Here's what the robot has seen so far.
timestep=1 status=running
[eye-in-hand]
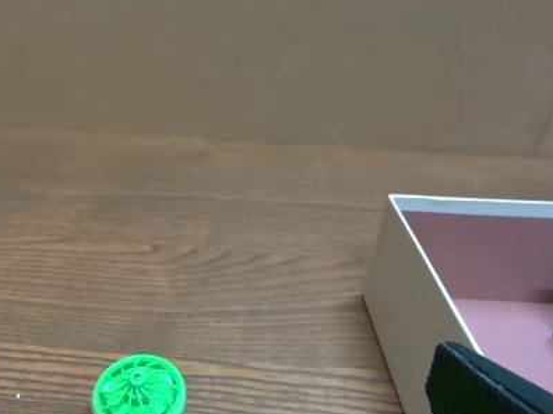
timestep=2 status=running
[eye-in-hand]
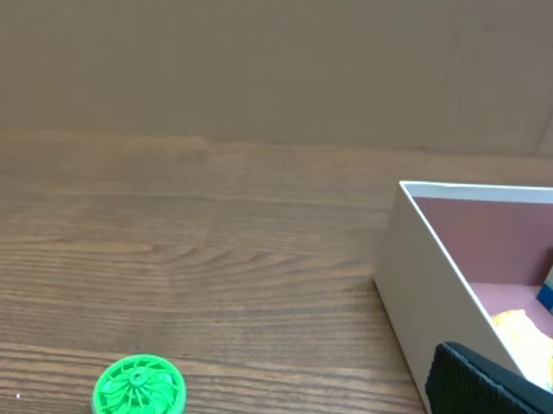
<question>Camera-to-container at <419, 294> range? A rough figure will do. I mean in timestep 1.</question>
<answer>From the look of it, the container at <419, 294> is 27 cm from the camera.</answer>
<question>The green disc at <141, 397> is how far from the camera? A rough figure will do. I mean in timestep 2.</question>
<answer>The green disc at <141, 397> sits 24 cm from the camera.</answer>
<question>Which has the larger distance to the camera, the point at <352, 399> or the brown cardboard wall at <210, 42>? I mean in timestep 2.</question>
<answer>Measured from the camera, the farther of the point at <352, 399> and the brown cardboard wall at <210, 42> is the brown cardboard wall at <210, 42>.</answer>
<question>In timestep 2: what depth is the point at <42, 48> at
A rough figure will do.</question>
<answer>The point at <42, 48> lies at roughly 52 cm from the camera.</answer>
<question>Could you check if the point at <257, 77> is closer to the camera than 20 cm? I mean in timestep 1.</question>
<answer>no</answer>
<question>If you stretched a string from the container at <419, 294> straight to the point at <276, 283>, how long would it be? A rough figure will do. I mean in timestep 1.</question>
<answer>The Euclidean distance from the container at <419, 294> to the point at <276, 283> measures 13 cm.</answer>
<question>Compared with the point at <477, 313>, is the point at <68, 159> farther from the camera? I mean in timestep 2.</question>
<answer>yes</answer>
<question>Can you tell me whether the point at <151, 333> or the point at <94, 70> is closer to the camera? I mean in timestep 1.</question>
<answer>Looking at the point at <151, 333> and the point at <94, 70>, what sits nearer the lens is the point at <151, 333>.</answer>
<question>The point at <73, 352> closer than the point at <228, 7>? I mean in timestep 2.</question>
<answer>yes</answer>
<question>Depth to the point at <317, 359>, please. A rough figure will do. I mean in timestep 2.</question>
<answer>The camera depth at the point at <317, 359> is 31 cm.</answer>
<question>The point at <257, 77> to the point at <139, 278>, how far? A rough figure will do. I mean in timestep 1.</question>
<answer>The estimated distance from the point at <139, 278> to the point at <257, 77> is 31 cm.</answer>
